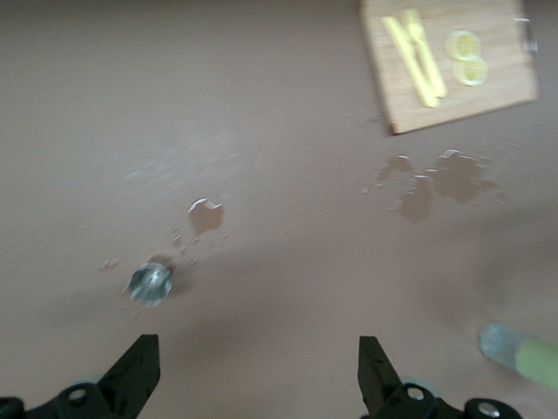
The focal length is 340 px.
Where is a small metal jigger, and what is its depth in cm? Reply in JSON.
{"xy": [150, 284], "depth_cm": 50.6}
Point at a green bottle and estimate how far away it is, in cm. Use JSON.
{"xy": [527, 354], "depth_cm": 57.6}
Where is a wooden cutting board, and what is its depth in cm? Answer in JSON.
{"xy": [453, 96], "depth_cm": 61.1}
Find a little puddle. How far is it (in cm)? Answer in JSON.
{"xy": [207, 215], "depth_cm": 53.0}
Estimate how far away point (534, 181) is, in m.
0.686
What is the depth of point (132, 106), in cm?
50.0
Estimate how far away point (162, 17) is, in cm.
50.6
